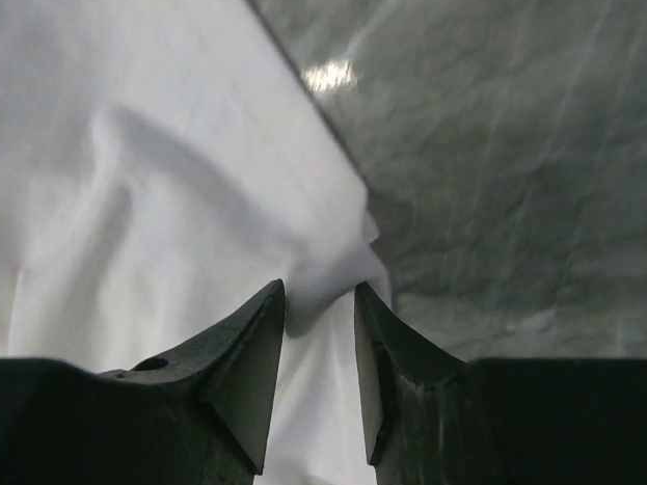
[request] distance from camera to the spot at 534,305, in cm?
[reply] 14.0 centimetres
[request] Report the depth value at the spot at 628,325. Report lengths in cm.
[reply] 13.4 centimetres
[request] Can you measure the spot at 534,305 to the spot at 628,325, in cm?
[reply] 3.0 centimetres
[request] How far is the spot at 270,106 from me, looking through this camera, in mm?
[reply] 138 millimetres
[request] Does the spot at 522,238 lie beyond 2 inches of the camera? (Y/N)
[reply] Y
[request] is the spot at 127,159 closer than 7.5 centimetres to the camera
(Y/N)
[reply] N
